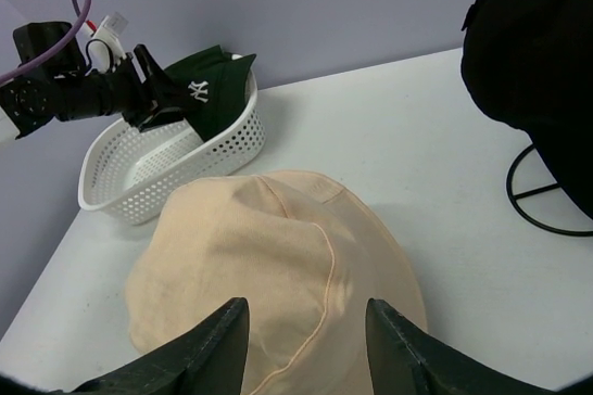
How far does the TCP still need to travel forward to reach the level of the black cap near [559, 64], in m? 0.193 m in the pointing direction.
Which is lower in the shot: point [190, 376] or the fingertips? In the shot, point [190, 376] appears lower than the fingertips.
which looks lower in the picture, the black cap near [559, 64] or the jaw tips The jaw tips are lower in the picture.
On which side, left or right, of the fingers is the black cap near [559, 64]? Easy: right.
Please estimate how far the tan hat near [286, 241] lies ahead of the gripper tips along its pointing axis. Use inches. 3.6 in ahead.
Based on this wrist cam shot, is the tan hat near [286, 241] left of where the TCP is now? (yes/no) yes
